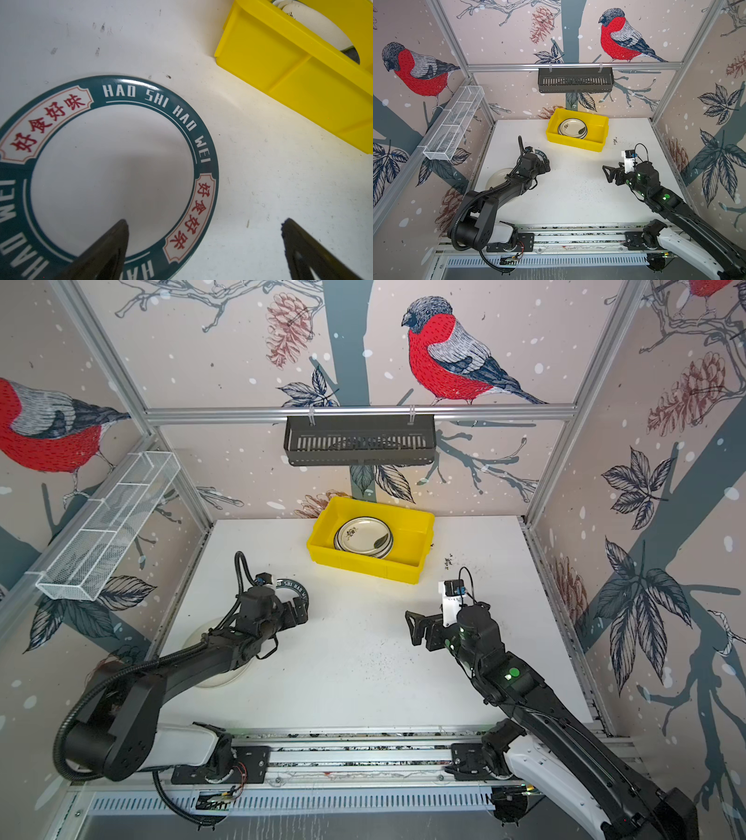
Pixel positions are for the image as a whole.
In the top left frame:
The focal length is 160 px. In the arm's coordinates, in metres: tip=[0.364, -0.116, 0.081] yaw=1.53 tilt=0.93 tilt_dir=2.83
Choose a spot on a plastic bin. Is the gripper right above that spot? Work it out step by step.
Plastic bin: at (321, 92)
Spot straight below the gripper: (180, 221)
Offset right in the image ≈ 0.180 m
Offset up in the image ≈ 0.149 m
Image right, in the arm's axes = (cos(yaw), sin(yaw)) = (cos(1.53), sin(1.53)) = (0.041, 0.999)
Image up, in the arm's axes = (-sin(yaw), cos(yaw)) = (-0.999, 0.041)
Move = offset right × image right + offset up × image up = 0.180 × (0.041, 0.999) + 0.149 × (-0.999, 0.041) = (-0.141, 0.186) m
Goal = tip + move = (0.364, -0.116) + (-0.141, 0.186) = (0.223, 0.070) m
Distance to move = √((-0.141)² + 0.186²) = 0.233 m
Lined up (within 0.02 m)? 0.233 ≥ 0.02, so no
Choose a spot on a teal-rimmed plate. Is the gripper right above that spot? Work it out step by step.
Teal-rimmed plate: at (117, 97)
Spot straight below the gripper: (180, 221)
Offset right in the image ≈ -0.075 m
Offset up in the image ≈ 0.111 m
Image right, in the arm's axes = (cos(yaw), sin(yaw)) = (cos(1.53), sin(1.53)) = (0.041, 0.999)
Image up, in the arm's axes = (-sin(yaw), cos(yaw)) = (-0.999, 0.041)
Move = offset right × image right + offset up × image up = -0.075 × (0.041, 0.999) + 0.111 × (-0.999, 0.041) = (-0.114, -0.070) m
Goal = tip + move = (0.364, -0.116) + (-0.114, -0.070) = (0.250, -0.186) m
Distance to move = √((-0.114)² + (-0.070)²) = 0.134 m
Lined up (within 0.02 m)? 0.134 ≥ 0.02, so no
